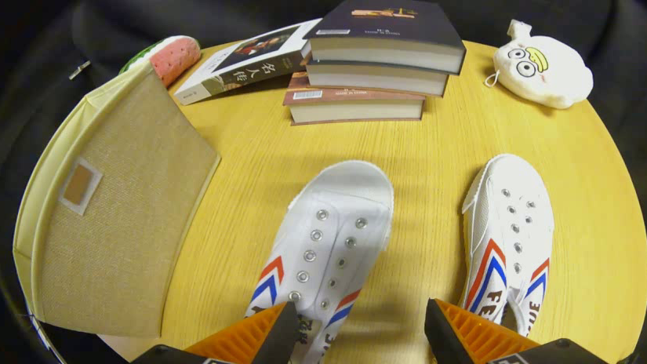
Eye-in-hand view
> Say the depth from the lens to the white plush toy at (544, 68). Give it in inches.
around 9.5 in
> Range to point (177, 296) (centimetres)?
around 23.1 cm
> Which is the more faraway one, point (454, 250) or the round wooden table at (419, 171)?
the round wooden table at (419, 171)
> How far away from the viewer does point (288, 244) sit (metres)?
around 0.197 m
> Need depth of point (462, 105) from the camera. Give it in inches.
around 12.4 in
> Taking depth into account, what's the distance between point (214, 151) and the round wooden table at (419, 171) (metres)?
around 0.250 m
